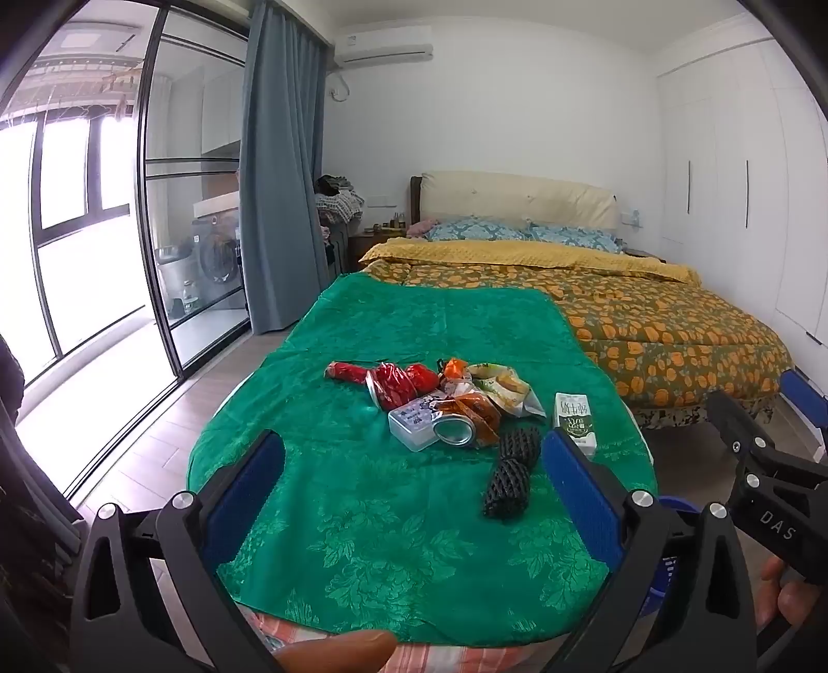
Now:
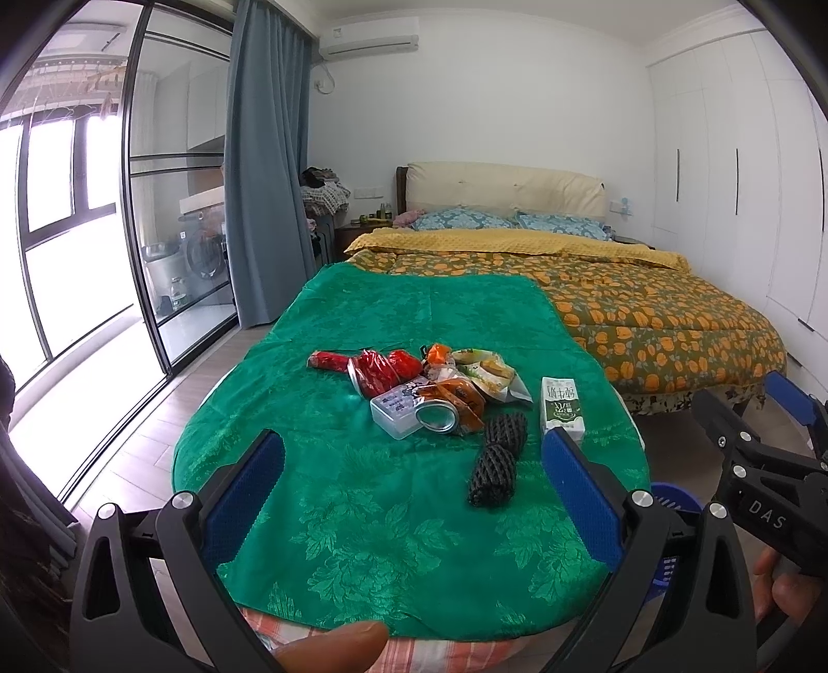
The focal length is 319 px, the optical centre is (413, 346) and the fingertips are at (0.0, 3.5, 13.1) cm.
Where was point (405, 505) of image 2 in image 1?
[422, 516]
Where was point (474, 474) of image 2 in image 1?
[489, 487]
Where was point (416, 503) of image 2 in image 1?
[432, 513]
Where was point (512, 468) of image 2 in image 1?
[526, 481]
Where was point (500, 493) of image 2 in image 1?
[514, 505]
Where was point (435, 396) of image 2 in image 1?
[453, 410]
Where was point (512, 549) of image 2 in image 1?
[524, 559]
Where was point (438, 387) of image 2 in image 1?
[456, 402]
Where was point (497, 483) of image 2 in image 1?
[511, 496]
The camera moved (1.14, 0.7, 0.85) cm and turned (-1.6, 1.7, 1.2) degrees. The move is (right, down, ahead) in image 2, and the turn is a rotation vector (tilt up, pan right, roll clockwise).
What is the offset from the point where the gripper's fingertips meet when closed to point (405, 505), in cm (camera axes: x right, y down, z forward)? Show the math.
Match in image 1: (422, 516)
Lens distortion: too large to triangulate
Depth ≈ 29.2 cm
Right of the camera ≈ -0.8 cm
Down from the camera ≈ 16.0 cm
Offset = (right, down, depth) − fingertips = (-0.8, 16.0, 29.2) − (0.0, 3.5, 13.1) = (-0.8, 12.5, 16.1) cm
Between the fingers? no
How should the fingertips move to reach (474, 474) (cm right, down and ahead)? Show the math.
Match in image 1: (489, 487)
Lens distortion: small
Corrected for the turn = (489, 487) rotated by (1.6, -1.7, -1.2) degrees = (481, 474)
Parallax in x = 481 − 474 = 7 px, too small to triangulate
Depth ≈ 29.5 cm
Right of the camera ≈ 6.1 cm
Down from the camera ≈ 12.7 cm
Offset = (right, down, depth) − fingertips = (6.1, 12.7, 29.5) − (0.0, 3.5, 13.1) = (6.1, 9.2, 16.4) cm
Between the fingers? no
